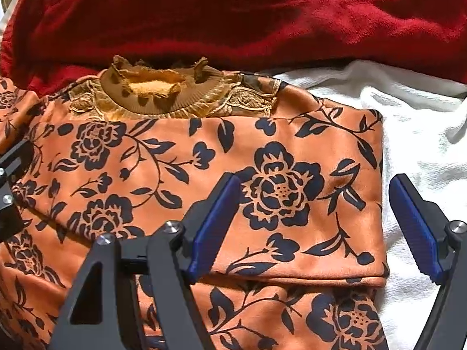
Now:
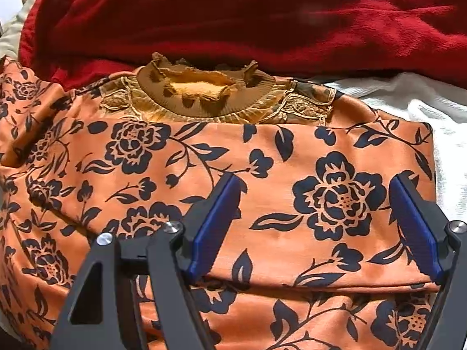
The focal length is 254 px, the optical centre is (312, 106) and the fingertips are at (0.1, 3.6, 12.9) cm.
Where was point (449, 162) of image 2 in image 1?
[400, 149]
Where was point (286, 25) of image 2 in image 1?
[240, 19]
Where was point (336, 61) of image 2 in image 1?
[288, 53]
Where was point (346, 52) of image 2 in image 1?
[297, 43]
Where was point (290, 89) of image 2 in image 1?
[237, 83]
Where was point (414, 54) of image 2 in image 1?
[366, 41]
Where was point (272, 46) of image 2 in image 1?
[227, 41]
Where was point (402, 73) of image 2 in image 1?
[355, 61]
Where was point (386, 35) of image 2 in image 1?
[336, 23]
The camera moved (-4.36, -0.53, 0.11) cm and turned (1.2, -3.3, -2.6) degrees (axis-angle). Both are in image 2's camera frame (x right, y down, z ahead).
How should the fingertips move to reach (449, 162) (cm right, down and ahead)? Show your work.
Same point in image 1: (400, 149)
Lens distortion: too large to triangulate
Depth ≈ 23.3 cm
Right of the camera ≈ 14.4 cm
Down from the camera ≈ 5.8 cm
From the fingertips = (right, down, depth) − fingertips = (14.4, 5.8, 23.3) − (0.1, 3.6, 12.9) = (14.3, 2.2, 10.4) cm
Between the fingers? no
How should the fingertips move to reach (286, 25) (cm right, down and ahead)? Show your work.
Same point in image 1: (240, 19)
Lens distortion: too large to triangulate
Depth ≈ 31.7 cm
Right of the camera ≈ -3.4 cm
Down from the camera ≈ -10.7 cm
From the fingertips = (right, down, depth) − fingertips = (-3.4, -10.7, 31.7) − (0.1, 3.6, 12.9) = (-3.5, -14.3, 18.8) cm
Between the fingers? no
